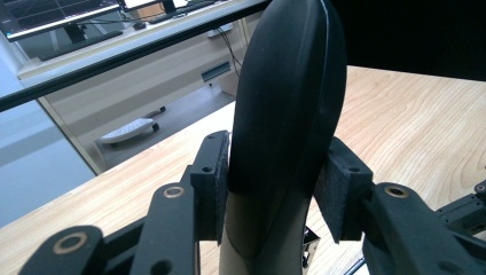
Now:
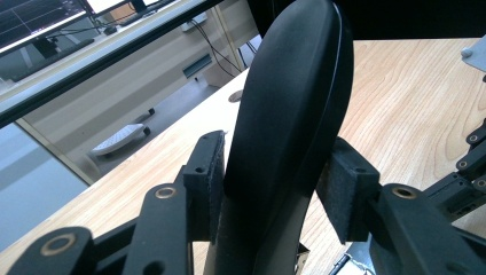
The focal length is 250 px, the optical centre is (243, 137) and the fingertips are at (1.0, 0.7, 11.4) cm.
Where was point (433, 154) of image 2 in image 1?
[449, 180]
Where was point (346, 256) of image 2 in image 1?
[362, 260]
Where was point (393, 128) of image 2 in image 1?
[412, 153]
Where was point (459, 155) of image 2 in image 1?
[473, 183]
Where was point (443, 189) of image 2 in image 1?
[459, 208]
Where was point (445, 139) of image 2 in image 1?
[461, 169]
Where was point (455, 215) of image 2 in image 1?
[469, 232]
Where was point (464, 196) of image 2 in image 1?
[481, 215]
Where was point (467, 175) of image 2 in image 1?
[483, 198]
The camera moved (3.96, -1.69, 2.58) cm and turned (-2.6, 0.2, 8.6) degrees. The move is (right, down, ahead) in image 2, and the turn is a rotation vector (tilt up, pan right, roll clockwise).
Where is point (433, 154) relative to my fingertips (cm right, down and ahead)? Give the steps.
Same point in image 1: (449, 180)
Lens distortion: small
Without the rotation = (449, 180) rotated by (2.6, -0.2, -8.6) degrees = (450, 137)
Parallax in x = 450 - 433 = 17 px
Pixels from centre = 450 - 243 = 207 px
Depth = (focal length * move right - pixels from centre * move ahead) / parallax = (250 * 3.96 - 207 * 2.58) / 17 = (990 - 534.06) / 17 = 455.94 / 17 = 26.8 cm
Right of the camera: about 20.7 cm
Down from the camera: about 1.9 cm
From the fingertips = (right, down, depth) - fingertips = (20.7, 1.9, 26.8) - (1.0, 0.7, 11.4) = (19.7, 1.2, 15.4) cm
Between the fingers? no
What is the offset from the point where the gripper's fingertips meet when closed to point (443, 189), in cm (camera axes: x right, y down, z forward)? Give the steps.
Same point in image 1: (459, 208)
Lens distortion: small
Without the rotation = (459, 208) rotated by (2.6, -0.2, -8.6) degrees = (463, 163)
Parallax in y = 163 - 189 = -26 px
Pixels from centre = 163 - 137 = 26 px
Depth = (focal length * move down - pixels from centre * move ahead) / parallax = (250 * (-1.69) - 26 * 2.58) / (-26) = (-422.5 - 67.08) / (-26) = -489.58 / (-26) = 18.8 cm
Right of the camera: about 15.2 cm
Down from the camera: about 4.0 cm
From the fingertips = (right, down, depth) - fingertips = (15.2, 4.0, 18.8) - (1.0, 0.7, 11.4) = (14.2, 3.3, 7.4) cm
Between the fingers? no
